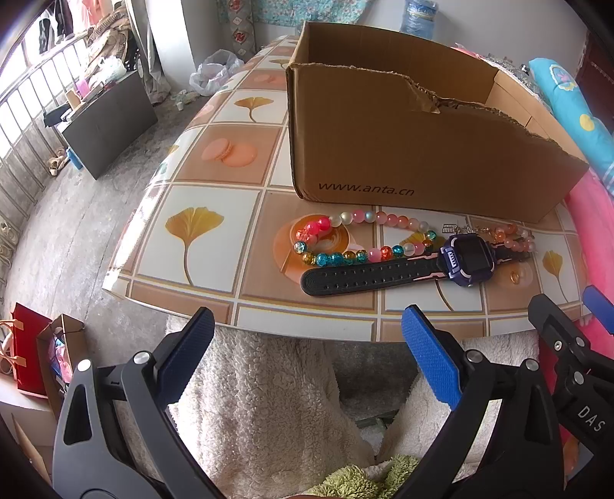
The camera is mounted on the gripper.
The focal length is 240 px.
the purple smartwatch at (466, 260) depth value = 154mm
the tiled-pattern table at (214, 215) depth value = 185mm
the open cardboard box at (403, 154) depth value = 139mm
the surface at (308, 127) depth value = 127mm
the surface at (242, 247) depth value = 172mm
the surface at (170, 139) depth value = 1017mm
